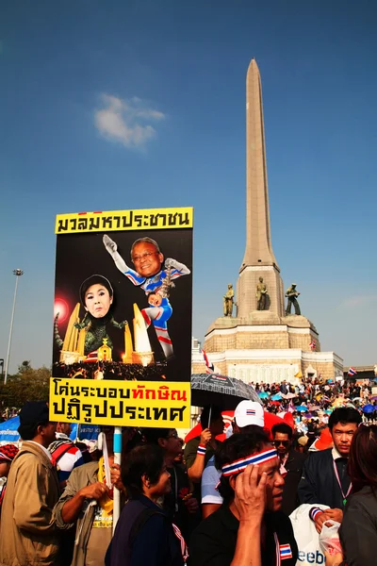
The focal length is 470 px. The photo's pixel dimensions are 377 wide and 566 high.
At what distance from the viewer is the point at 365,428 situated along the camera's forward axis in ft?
7.11

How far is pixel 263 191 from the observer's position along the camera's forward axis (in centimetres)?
3859

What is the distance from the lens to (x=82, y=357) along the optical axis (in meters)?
3.11

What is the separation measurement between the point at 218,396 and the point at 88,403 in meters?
3.19

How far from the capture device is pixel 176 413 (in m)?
2.90

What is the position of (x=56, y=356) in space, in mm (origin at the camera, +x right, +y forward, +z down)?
(-885, 3133, 488)

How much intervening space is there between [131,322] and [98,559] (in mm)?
1386

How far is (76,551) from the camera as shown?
2.67 meters

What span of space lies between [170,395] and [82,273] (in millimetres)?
1031

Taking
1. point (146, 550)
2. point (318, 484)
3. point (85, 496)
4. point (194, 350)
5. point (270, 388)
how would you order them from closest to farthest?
point (146, 550) → point (85, 496) → point (318, 484) → point (270, 388) → point (194, 350)

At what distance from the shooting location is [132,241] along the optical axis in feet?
10.5

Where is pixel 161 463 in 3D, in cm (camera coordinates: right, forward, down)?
(-13, 229, 88)

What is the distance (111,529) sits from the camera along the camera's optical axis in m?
2.73

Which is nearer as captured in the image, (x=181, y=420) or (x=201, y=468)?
(x=181, y=420)

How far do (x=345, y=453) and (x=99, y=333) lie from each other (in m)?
1.92

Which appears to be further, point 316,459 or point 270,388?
point 270,388

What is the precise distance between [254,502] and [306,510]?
132cm

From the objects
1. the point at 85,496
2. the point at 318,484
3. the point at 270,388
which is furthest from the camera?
the point at 270,388

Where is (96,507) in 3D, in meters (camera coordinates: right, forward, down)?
(-0.55, 2.78, 1.33)

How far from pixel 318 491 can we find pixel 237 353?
32.2 meters

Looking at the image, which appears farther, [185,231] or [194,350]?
[194,350]

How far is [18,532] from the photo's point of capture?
272 cm

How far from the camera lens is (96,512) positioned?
9.11 feet
